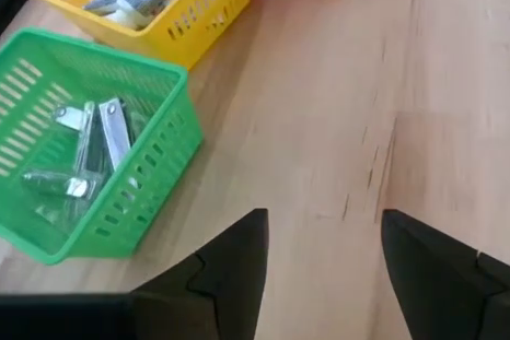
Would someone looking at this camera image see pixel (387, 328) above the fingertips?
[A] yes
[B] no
B
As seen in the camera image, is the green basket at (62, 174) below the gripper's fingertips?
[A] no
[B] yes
A
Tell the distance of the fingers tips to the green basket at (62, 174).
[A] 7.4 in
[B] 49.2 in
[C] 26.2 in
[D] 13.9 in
A
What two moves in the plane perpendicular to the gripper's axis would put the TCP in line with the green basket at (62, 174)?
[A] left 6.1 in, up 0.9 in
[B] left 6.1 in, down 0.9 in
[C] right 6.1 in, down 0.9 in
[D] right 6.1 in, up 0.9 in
B
